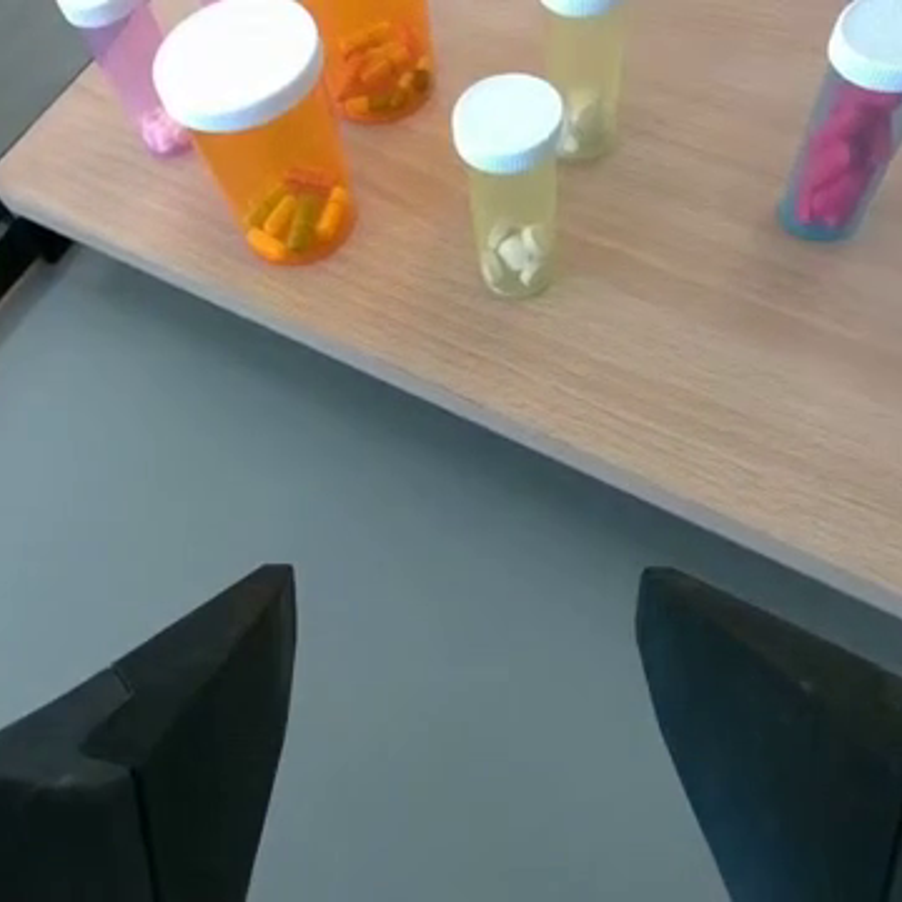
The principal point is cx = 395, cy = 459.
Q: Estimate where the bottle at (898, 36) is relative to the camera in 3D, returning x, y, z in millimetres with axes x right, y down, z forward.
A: [114, -96, 182]
